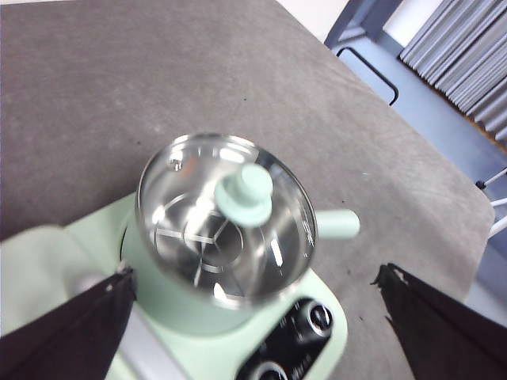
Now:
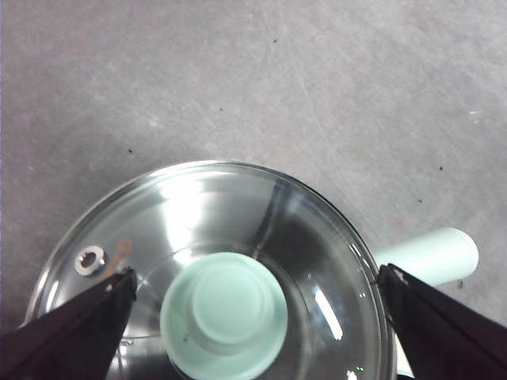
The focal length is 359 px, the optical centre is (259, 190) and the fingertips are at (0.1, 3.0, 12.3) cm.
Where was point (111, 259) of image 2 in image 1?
[184, 167]
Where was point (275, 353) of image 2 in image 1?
[268, 214]
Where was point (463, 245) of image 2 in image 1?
[352, 218]
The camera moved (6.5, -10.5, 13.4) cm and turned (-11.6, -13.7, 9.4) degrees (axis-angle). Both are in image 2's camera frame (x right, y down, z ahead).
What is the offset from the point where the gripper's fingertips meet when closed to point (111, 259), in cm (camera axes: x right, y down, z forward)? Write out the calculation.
In image 1: (184, 167)
Lens distortion: small
Corrected for the turn = (184, 167) rotated by (11.6, 13.7, -9.4) degrees = (261, 99)
Disparity in y = 99 − 259 = -160 px
Pixels from centre = 99 − 190 = -91 px
Depth = (focal length × move down − pixels from centre × move ahead) ÷ disparity = (359 × (-10.5) − (-91) × 13.4) ÷ (-160) = (-3769.5 − (-1219.4)) ÷ (-160) = -2550.1 ÷ (-160) = 15.9 cm
Right of the camera = (x − centre x) × depth ÷ focal length = (111 − 259) × 15.9 ÷ 359 = -6.6 cm
Down from the camera = (y − centre y) × depth ÷ focal length = (259 − 190) × 15.9 ÷ 359 = 3.1 cm
From the fingertips = (right, down, depth) − fingertips = (-6.6, 3.1, 15.9) − (0.1, 3.0, 12.3) = (-6.7, 0.1, 3.6) cm
Would closing now pinch that exact spot? no
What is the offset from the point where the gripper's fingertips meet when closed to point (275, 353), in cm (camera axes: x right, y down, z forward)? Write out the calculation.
In image 1: (268, 214)
Lens distortion: small
Corrected for the turn = (268, 214) rotated by (11.6, 13.7, -9.4) degrees = (354, 131)
Disparity in y = 131 − 353 = -222 px
Pixels from centre = 131 − 190 = -59 px
Depth = (focal length × move down − pixels from centre × move ahead) ÷ disparity = (359 × (-10.5) − (-59) × 13.4) ÷ (-222) = (-3769.5 − (-790.6)) ÷ (-222) = -2978.9 ÷ (-222) = 13.4 cm
Right of the camera = (x − centre x) × depth ÷ focal length = (275 − 259) × 13.4 ÷ 359 = 0.6 cm
Down from the camera = (y − centre y) × depth ÷ focal length = (353 − 190) × 13.4 ÷ 359 = 6.1 cm
From the fingertips = (right, down, depth) − fingertips = (0.6, 6.1, 13.4) − (0.1, 3.0, 12.3) = (0.5, 3.1, 1.1) cm
Would closing now pinch that exact spot? no
